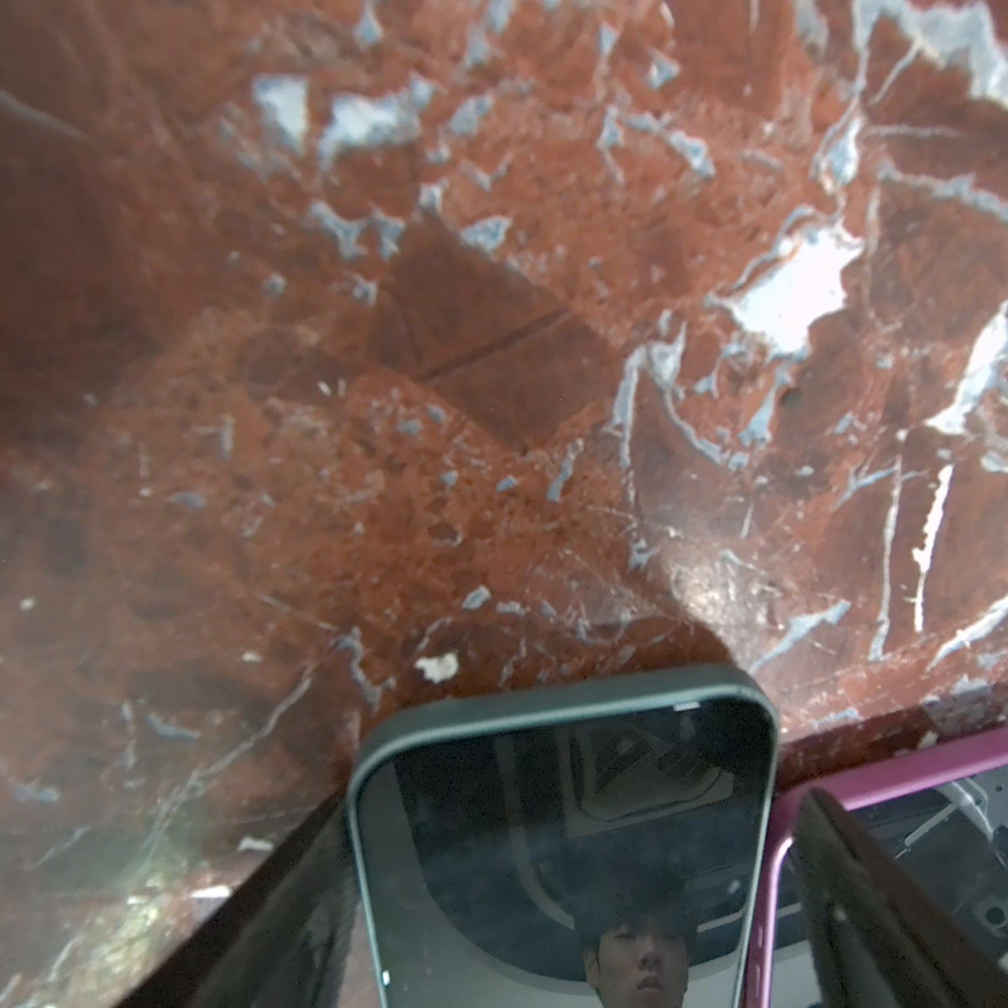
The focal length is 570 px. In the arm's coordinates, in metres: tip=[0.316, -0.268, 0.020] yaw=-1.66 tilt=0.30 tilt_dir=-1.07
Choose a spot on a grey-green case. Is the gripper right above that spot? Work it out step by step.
Grey-green case: pixel (559, 871)
Where the gripper would land: (577, 820)
Offset right in the picture ≈ -0.003 m
Offset up in the picture ≈ -0.010 m
Picture right, in the arm's axes = (cos(yaw), sin(yaw)) = (cos(-1.66), sin(-1.66)) = (-0.089, -0.996)
Picture up, in the arm's axes = (-sin(yaw), cos(yaw)) = (0.996, -0.089)
Move = offset right × picture right + offset up × picture up = -0.003 × (-0.089, -0.996) + (-0.010) × (0.996, -0.089) = (-0.010, 0.004) m
Target = tip + move = (0.316, -0.268) + (-0.010, 0.004) = (0.306, -0.264) m
Length of the move = √((-0.010)² + 0.004²) = 0.011 m
Lined up (within 0.02 m)? 0.011 < 0.02, so yes
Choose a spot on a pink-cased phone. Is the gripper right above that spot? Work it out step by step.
Pink-cased phone: pixel (933, 775)
Where the gripper would land: (577, 820)
Offset right in the picture ≈ 0.072 m
Offset up in the picture ≈ -0.006 m (measured in the arm's xy plane; from this camera angle, the point appears above the landing spot)
Picture right, in the arm's axes = (cos(yaw), sin(yaw)) = (cos(-1.66), sin(-1.66)) = (-0.089, -0.996)
Picture up, in the arm's axes = (-sin(yaw), cos(yaw)) = (0.996, -0.089)
Move = offset right × picture right + offset up × picture up = 0.072 × (-0.089, -0.996) + (-0.006) × (0.996, -0.089) = (-0.012, -0.071) m
Target = tip + move = (0.316, -0.268) + (-0.012, -0.071) = (0.304, -0.339) m
Length of the move = √((-0.012)² + (-0.071)²) = 0.072 m
Lined up (within 0.02 m)? 0.072 ≥ 0.02, so no
